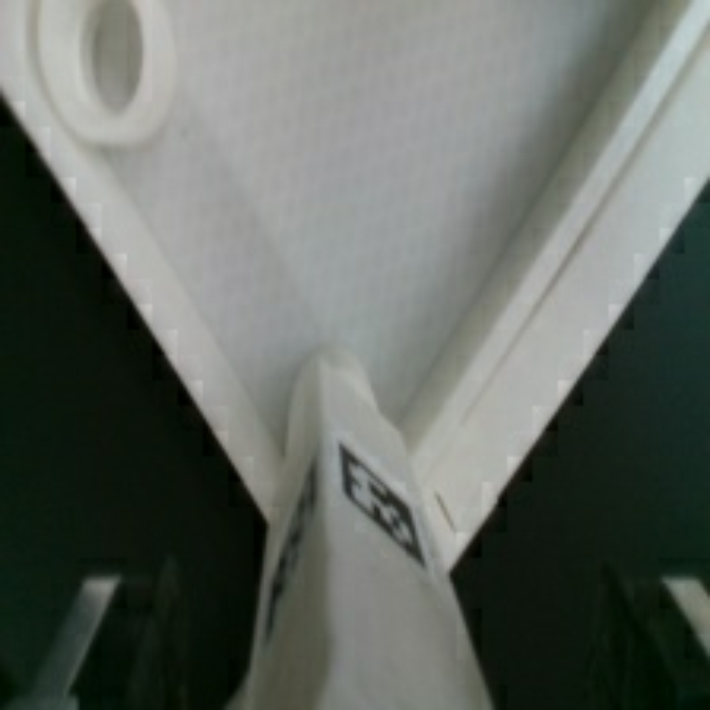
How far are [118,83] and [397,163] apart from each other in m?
0.10

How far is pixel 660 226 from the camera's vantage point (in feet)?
0.56

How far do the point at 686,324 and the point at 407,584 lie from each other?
174 mm

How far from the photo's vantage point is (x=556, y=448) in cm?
21.0

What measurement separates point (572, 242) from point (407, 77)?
2.64 inches

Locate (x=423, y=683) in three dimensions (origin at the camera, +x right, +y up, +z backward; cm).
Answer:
(1.0, -2.9, -7.8)

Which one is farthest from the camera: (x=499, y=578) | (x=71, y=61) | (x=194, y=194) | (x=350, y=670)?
(x=499, y=578)

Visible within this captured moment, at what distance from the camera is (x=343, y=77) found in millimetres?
183

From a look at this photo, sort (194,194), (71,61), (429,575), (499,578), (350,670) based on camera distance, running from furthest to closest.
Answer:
(499,578), (194,194), (71,61), (429,575), (350,670)

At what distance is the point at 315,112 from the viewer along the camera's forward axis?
0.18 m

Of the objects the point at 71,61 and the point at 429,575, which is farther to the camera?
the point at 71,61

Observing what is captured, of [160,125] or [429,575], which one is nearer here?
[429,575]

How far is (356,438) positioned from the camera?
124 millimetres

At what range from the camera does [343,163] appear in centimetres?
18.7

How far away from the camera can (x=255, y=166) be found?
0.18 m

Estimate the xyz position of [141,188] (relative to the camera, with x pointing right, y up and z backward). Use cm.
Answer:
(-7.9, 3.2, -18.0)

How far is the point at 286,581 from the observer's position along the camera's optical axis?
10.0cm

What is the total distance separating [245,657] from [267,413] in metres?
0.06

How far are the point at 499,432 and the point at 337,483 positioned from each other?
0.09m

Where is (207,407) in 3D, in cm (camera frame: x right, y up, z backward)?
(-5.0, -1.1, -16.6)

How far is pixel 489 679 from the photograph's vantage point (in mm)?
219

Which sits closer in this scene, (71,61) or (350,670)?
(350,670)

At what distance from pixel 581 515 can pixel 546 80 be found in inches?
4.05
